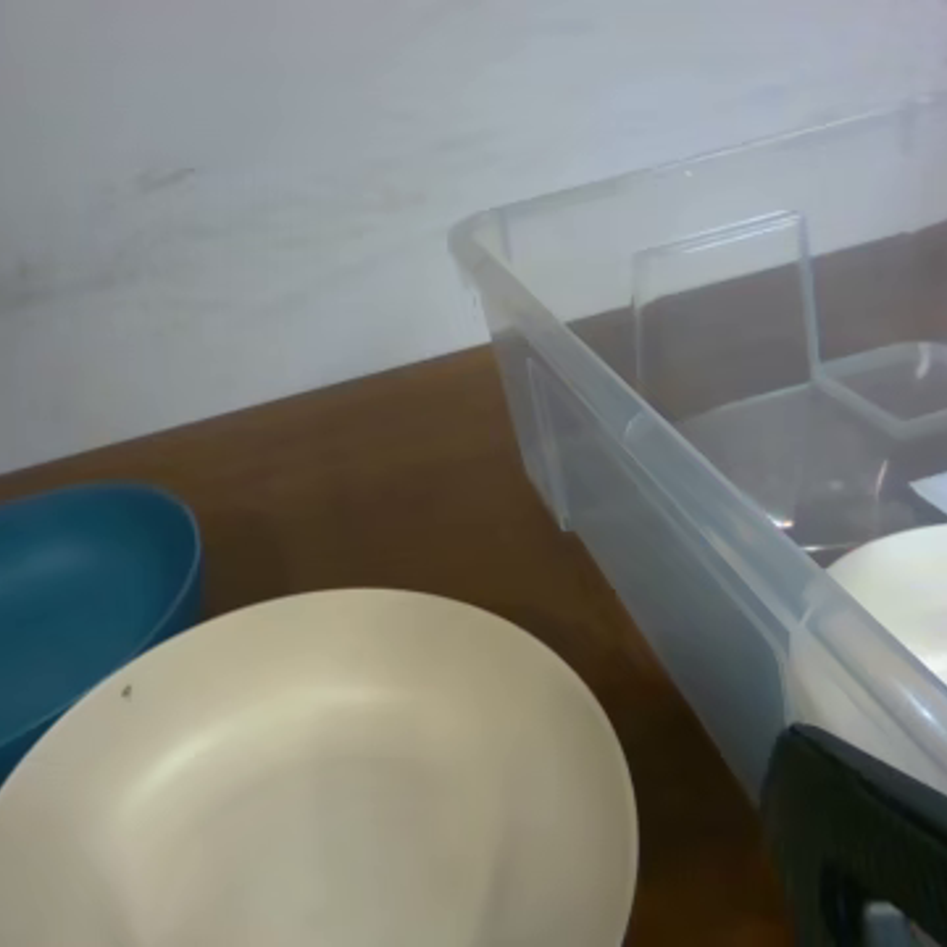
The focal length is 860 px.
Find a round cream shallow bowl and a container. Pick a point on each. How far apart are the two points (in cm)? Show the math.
Round cream shallow bowl: pixel (338, 779), depth ≈ 31.3 cm
Container: pixel (845, 306), depth ≈ 46.3 cm
Offset across the image ≈ 34.0 cm
Depth offset = 46.3 − 31.3 = 15.0 cm
Straight-line distance = √(offset across the image² + depth offset²) = √(34.0² + 15.0²) = 37.2 cm
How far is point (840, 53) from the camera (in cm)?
56.8
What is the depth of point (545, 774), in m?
0.268
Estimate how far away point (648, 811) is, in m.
0.279
